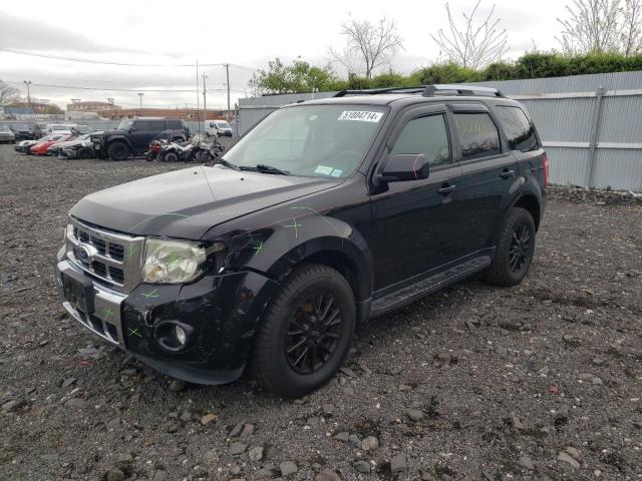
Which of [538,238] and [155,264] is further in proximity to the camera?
[538,238]

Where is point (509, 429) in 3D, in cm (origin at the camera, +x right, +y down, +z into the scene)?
(104, 105, 275)

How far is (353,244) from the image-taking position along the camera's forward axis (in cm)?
309

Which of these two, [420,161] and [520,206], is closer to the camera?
[420,161]

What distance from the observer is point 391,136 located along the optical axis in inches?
136

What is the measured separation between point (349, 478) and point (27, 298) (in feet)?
12.3

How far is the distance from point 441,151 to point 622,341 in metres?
1.99

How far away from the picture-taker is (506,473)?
7.91 feet

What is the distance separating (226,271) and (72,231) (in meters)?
1.32

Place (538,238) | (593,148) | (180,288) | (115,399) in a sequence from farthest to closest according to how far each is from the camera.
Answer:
(593,148)
(538,238)
(115,399)
(180,288)

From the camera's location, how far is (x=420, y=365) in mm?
3436

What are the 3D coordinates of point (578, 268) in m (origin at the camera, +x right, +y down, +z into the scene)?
(2.88, 0.31, 5.55)

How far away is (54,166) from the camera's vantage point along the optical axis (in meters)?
18.8

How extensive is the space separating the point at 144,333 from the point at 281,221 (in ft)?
3.03

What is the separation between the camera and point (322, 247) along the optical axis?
2.89 metres

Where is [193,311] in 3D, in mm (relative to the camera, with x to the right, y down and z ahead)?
(-642, 355, 2488)

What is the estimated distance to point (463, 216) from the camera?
13.3ft

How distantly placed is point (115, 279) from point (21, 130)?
42668 mm

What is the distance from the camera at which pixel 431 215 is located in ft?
12.1

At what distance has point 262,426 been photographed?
2.77 metres

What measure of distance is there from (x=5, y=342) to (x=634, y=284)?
18.7 ft

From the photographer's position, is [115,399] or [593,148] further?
[593,148]

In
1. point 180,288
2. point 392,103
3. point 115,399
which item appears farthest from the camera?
point 392,103
